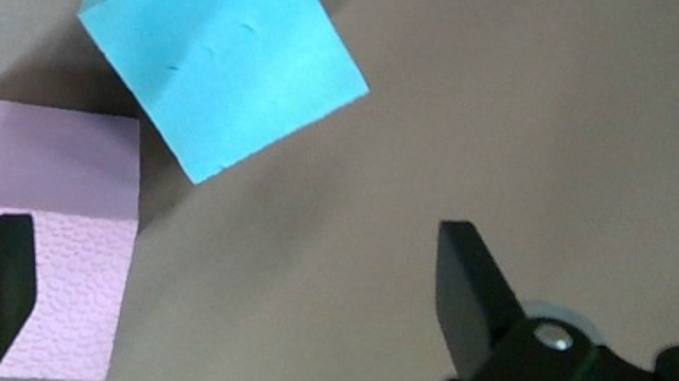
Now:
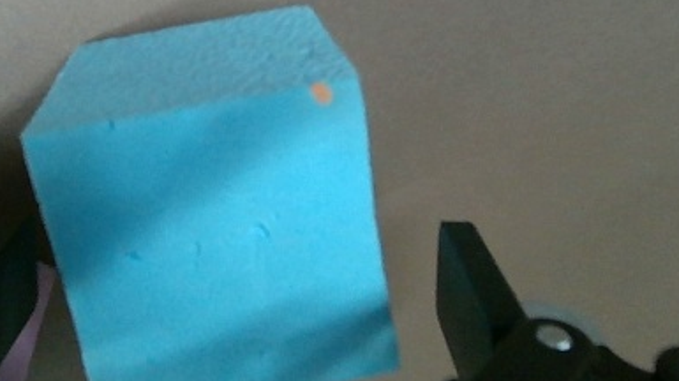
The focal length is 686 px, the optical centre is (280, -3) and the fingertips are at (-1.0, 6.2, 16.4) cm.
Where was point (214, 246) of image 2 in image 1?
[220, 46]
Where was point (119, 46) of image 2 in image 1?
out of view
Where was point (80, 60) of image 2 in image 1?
out of view
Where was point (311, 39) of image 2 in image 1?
out of view
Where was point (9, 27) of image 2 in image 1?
out of view
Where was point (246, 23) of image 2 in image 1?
out of view
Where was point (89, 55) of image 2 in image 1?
out of view
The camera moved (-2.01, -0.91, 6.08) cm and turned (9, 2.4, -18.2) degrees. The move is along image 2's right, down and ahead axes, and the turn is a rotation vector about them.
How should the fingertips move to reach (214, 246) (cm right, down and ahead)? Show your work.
Match in image 1: (220, 46)
Lens distortion: small
Corrected for the turn = (220, 46) rotated by (-9, -2.4, 18.2) degrees = (160, 128)
Disparity in y = 128 - 246 = -118 px
Pixels from centre = 128 - (-3) = 131 px
Depth = (focal length × move down - pixels from centre × move ahead) / disparity = (686 × (-0.91) - 131 × 6.08) / (-118) = (-624.26 - 796.48) / (-118) = -1420.74 / (-118) = 12.0 cm
Right of the camera = (x - centre x) × depth / focal length = (214 - 280) × 12.0 / 686 = -1.2 cm
Down from the camera = (y - centre y) × depth / focal length = (246 - (-3)) × 12.0 / 686 = 4.4 cm
Offset = (right, down, depth) - fingertips = (-1.2, 4.4, 12.0) - (-1.0, 6.2, 16.4) = (-0.2, -1.8, -4.4) cm
Between the fingers? no
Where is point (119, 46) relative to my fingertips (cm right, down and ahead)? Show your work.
Match in image 1: out of view, so can't triangulate
Depth ≈ 16.2 cm
Right of the camera = (x - centre x) × depth / focal length = (119 - 280) × 16.2 / 686 = -3.8 cm
Down from the camera = (y - centre y) × depth / focal length = (46 - (-3)) × 16.2 / 686 = 1.2 cm
Offset = (right, down, depth) - fingertips = (-3.8, 1.2, 16.2) - (-1.0, 6.2, 16.4) = (-2.8, -5.0, -0.2) cm
Between the fingers? no
